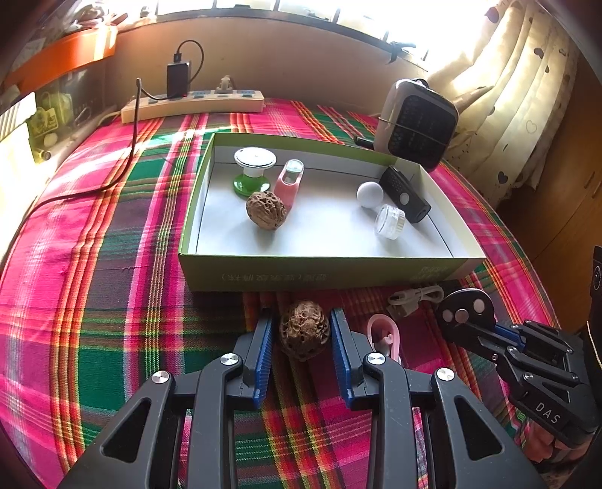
Which one is less deep in the scene, the pink clip @ (x=385, y=328) or the walnut @ (x=304, y=325)? Tell me briefly. Answer: Closer: the walnut
